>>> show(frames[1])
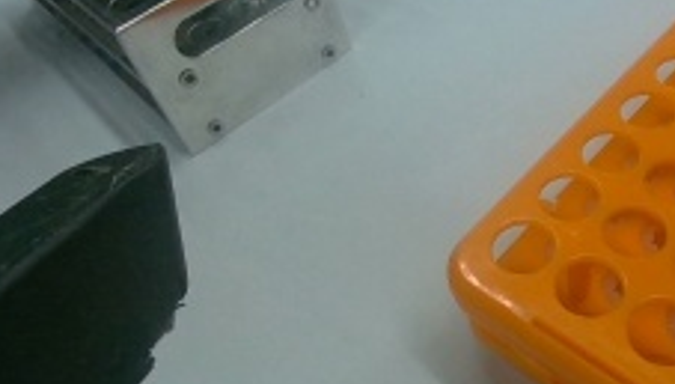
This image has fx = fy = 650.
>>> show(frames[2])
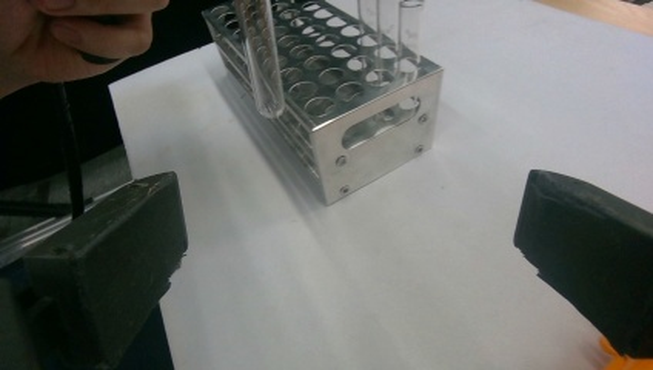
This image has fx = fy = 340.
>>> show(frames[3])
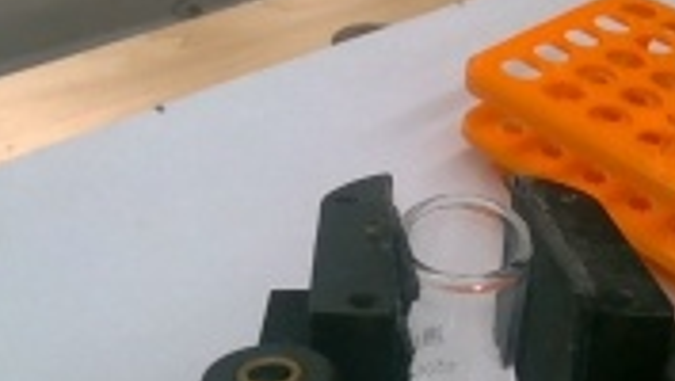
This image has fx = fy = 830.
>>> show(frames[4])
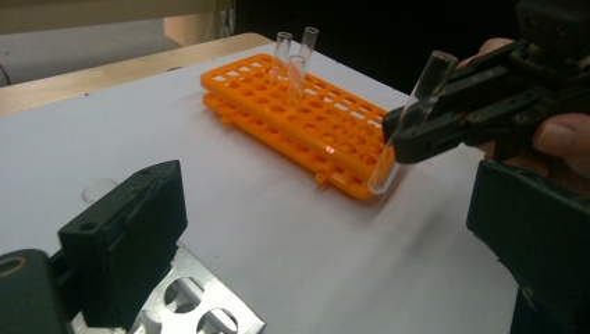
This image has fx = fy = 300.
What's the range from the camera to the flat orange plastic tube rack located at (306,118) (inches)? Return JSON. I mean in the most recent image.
{"answer_in": 12.9}

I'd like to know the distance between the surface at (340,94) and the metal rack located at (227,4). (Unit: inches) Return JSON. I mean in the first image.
{"answer_in": 2.7}

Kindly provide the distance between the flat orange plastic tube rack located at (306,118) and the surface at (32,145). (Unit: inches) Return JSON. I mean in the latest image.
{"answer_in": 10.9}

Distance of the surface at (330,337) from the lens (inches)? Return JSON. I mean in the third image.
{"answer_in": 3.1}

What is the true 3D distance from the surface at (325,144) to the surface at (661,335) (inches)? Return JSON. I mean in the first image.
{"answer_in": 7.3}

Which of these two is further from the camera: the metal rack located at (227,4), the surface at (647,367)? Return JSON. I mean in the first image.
{"answer": "metal rack located at (227,4)"}

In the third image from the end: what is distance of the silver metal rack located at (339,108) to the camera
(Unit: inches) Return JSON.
{"answer_in": 8.2}

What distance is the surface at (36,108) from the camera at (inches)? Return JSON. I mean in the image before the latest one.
{"answer_in": 17.1}

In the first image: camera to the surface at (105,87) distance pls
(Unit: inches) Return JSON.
{"answer_in": 15.5}

